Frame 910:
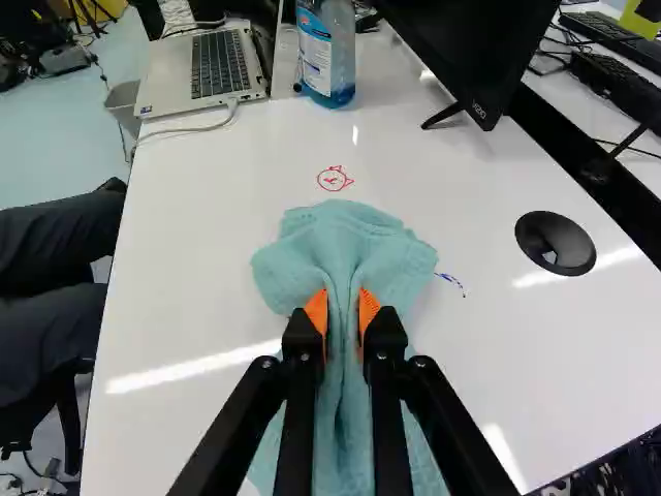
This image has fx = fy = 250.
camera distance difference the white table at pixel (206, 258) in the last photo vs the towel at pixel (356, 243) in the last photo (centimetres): 6.0
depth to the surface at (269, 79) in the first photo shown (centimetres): 44.7
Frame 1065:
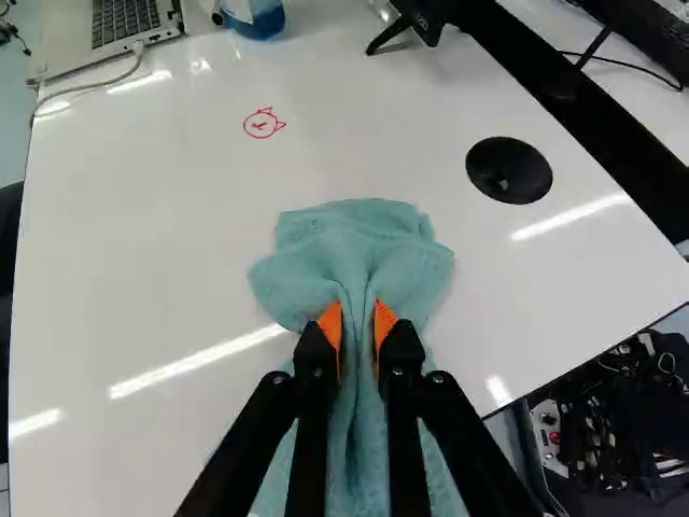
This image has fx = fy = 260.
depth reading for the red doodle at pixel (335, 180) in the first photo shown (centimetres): 34.0
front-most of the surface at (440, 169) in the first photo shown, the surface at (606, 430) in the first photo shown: surface at (606, 430) in the first photo shown
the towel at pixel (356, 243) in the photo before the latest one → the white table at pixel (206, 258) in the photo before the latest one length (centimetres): 17.9
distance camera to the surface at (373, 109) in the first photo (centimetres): 42.4
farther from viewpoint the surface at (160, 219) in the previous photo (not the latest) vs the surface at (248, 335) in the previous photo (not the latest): surface at (160, 219) in the previous photo (not the latest)
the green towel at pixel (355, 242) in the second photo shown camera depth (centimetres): 22.0
